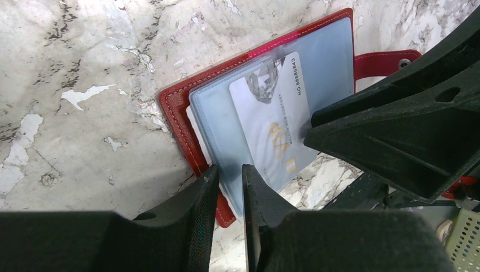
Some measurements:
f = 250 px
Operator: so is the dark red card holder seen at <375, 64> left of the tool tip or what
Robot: No.
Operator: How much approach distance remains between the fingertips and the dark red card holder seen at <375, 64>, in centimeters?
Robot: 9.7 centimeters forward.
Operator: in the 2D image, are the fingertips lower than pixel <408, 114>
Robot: Yes.
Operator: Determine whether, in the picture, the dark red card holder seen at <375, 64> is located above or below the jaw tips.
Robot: Above.
